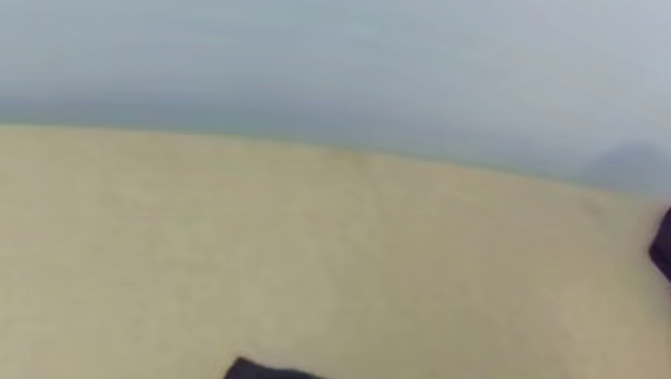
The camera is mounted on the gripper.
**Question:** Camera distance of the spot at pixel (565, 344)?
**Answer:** It's about 44.3 cm away.

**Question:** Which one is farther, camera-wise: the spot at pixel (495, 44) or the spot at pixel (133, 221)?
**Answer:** It would be the spot at pixel (495, 44).

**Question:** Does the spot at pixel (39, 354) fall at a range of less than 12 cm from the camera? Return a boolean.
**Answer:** False

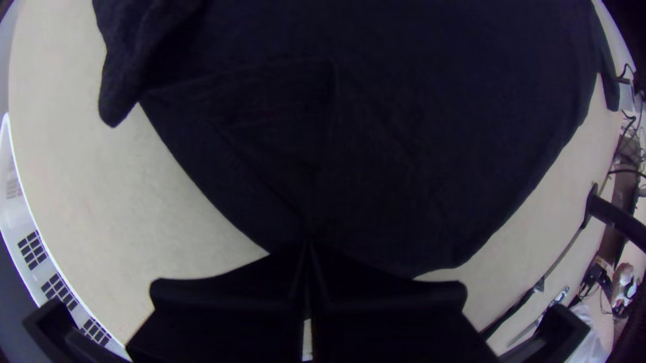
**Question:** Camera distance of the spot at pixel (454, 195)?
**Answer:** It's about 10.8 cm away.

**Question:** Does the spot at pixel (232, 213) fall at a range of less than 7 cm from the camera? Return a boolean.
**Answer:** False

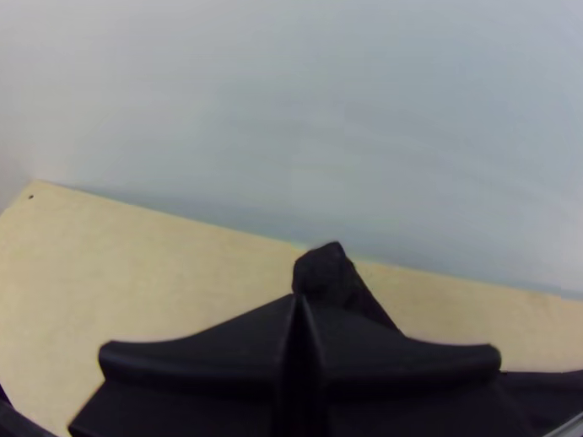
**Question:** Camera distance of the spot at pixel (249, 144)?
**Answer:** It's about 21.4 cm away.

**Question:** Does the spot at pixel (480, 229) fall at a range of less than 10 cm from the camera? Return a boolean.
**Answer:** False

